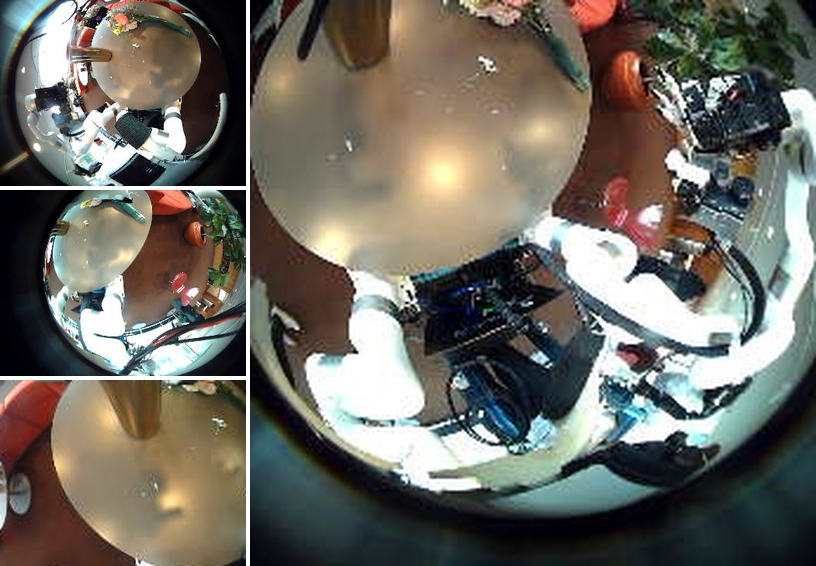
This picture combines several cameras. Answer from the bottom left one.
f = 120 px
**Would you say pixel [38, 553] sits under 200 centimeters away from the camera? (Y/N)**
Y.

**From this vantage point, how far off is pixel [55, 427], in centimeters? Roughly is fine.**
42 centimeters.

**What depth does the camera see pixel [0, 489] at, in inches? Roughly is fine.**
34 inches.

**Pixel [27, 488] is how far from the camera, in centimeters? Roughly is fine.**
130 centimeters.

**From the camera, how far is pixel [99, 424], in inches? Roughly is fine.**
15 inches.

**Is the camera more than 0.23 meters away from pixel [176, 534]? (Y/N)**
Y.

